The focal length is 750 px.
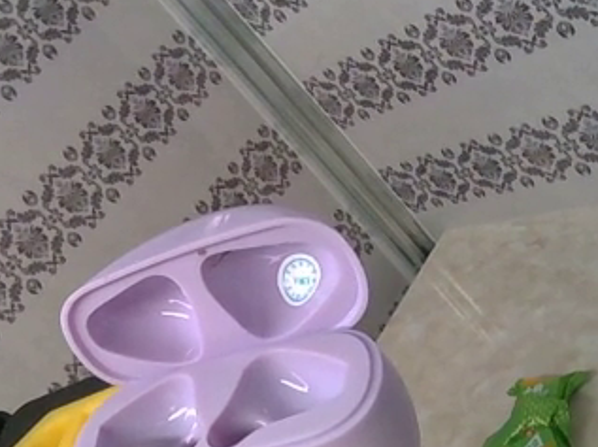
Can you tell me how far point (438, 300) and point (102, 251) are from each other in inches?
13.66

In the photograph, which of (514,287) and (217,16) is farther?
(217,16)

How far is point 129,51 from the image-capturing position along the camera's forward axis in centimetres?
74.9

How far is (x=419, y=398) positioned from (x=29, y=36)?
1.628 ft

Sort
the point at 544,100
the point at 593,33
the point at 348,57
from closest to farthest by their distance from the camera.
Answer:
the point at 593,33, the point at 544,100, the point at 348,57

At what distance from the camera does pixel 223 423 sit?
0.10 meters

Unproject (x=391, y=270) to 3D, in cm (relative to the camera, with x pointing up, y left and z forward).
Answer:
(-5.8, -10.9, 90.7)

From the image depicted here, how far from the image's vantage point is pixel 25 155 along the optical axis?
673mm

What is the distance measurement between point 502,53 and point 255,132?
27.4 cm

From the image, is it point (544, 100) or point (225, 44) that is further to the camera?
point (225, 44)

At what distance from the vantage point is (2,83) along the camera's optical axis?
670mm

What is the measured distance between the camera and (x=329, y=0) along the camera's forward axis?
2.367 ft

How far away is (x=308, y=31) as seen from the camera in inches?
30.04

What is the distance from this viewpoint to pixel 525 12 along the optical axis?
2.052ft

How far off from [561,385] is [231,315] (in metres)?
0.51

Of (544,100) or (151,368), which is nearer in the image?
(151,368)

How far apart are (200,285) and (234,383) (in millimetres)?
15

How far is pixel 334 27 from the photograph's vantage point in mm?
741

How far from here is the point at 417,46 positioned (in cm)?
70.7

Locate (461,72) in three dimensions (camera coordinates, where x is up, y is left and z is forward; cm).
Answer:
(13.4, -14.3, 70.3)

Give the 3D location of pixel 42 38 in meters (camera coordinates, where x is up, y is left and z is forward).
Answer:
(0.176, 0.244, 0.698)

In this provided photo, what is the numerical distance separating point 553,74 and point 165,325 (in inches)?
23.89

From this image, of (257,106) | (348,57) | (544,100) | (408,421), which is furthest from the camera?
(257,106)
